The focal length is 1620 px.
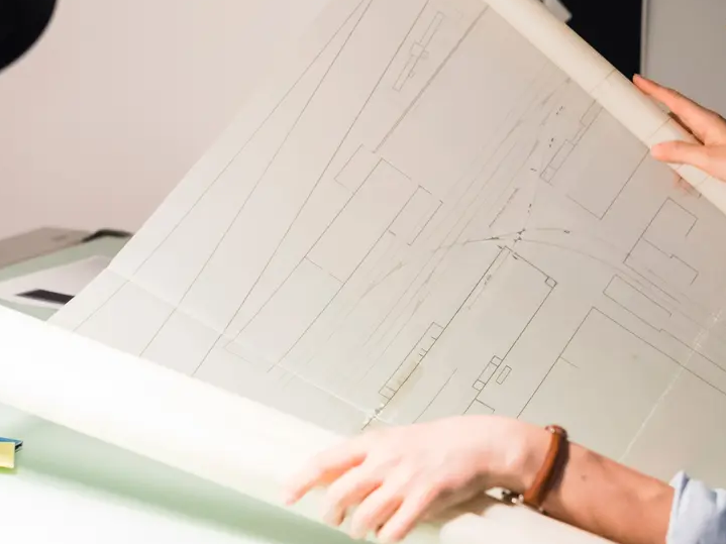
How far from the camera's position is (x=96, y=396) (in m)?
1.22

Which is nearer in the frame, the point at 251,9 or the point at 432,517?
the point at 432,517

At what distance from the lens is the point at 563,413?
1386mm

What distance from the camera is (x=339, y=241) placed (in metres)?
1.44

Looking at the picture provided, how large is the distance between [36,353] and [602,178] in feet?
1.97

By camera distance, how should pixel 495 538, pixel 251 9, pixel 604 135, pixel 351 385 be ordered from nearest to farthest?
pixel 495 538 → pixel 351 385 → pixel 604 135 → pixel 251 9

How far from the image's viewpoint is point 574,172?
61.4 inches

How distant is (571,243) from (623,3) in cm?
70

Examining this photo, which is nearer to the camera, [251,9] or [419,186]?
[419,186]

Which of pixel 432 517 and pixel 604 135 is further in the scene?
pixel 604 135

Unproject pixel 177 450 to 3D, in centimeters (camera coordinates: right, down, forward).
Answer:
(-14, 13, 120)

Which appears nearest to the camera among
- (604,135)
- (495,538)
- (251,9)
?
(495,538)

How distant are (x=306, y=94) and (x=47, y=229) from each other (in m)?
0.90

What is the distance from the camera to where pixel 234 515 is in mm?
1255

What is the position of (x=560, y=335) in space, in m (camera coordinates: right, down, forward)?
(0.17, 0.06, 1.45)

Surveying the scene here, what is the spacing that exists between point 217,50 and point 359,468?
1.26 meters

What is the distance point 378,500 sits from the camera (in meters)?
1.11

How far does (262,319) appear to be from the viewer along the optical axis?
1.37 metres

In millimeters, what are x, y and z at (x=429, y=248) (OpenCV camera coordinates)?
(60, -21, 1468)

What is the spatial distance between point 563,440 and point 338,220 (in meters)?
0.38

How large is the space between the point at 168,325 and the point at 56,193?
1.12 metres

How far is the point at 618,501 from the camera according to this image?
3.70 ft

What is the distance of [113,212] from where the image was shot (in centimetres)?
238
